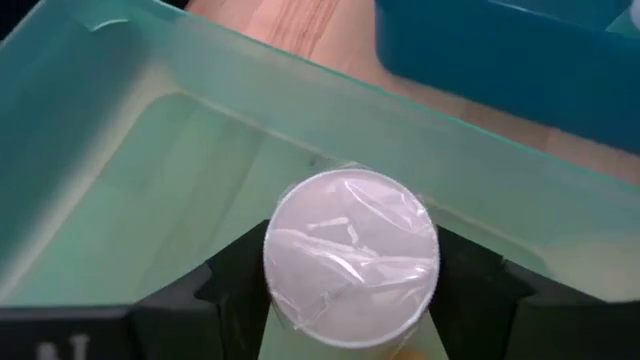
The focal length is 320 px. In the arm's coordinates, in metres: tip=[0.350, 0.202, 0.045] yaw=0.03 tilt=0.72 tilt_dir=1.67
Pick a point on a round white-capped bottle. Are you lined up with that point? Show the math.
Round white-capped bottle: at (351, 259)
Where the gripper would land if lowered straight down: (349, 234)
Gap right in the picture ≈ -0.001 m
Gap up in the picture ≈ -0.012 m
Picture right, in the arm's axes = (cos(yaw), sin(yaw)) = (cos(0.03), sin(0.03)) = (1.000, 0.030)
Picture up, in the arm's axes = (-sin(yaw), cos(yaw)) = (-0.030, 1.000)
Move = gap right * picture right + gap up * picture up = -0.001 * (1.000, 0.030) + (-0.012) * (-0.030, 1.000) = (-0.001, -0.012) m
New position = tip + move = (0.350, 0.202) + (-0.001, -0.012) = (0.349, 0.190) m
Distance to move = sqrt((-0.001)^2 + (-0.012)^2) = 0.012 m
Lined up (within 0.02 m)? 0.012 < 0.02, so yes
